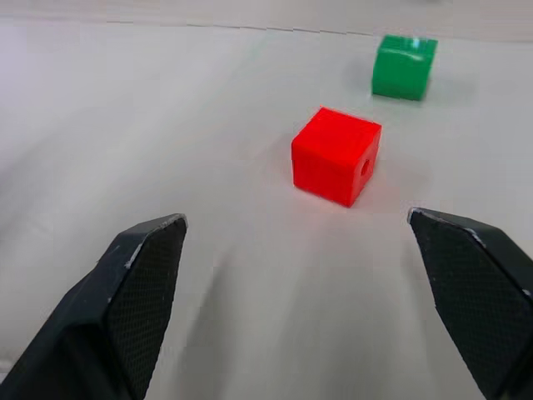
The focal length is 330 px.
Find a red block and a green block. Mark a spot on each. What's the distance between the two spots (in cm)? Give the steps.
Red block: at (336, 155), depth ≈ 13.4 cm
Green block: at (404, 67), depth ≈ 18.0 cm
Gap in the image plane ≈ 7.3 cm
Depth gap = 18.0 - 13.4 = 4.6 cm
Straight-line distance = sqrt(gap in the image plane^2 + depth gap^2) = sqrt(7.3^2 + 4.6^2) = 8.6 cm
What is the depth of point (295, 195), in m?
0.155
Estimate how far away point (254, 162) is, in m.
0.172
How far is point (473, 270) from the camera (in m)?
0.070
